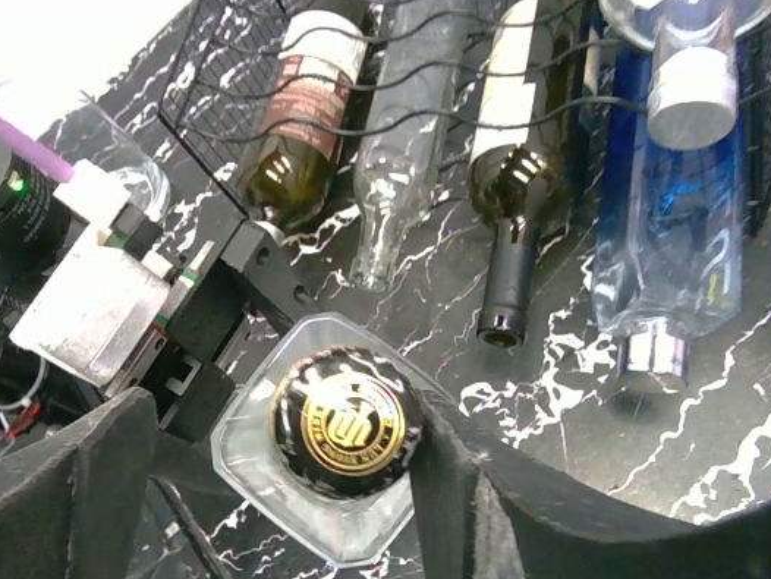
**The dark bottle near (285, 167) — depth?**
~47.6 cm

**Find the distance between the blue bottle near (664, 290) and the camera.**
~32.4 cm

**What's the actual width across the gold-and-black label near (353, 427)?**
~2.0 cm

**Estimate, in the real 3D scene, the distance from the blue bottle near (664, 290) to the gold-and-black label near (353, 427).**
~26.7 cm

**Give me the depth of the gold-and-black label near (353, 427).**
~12.5 cm

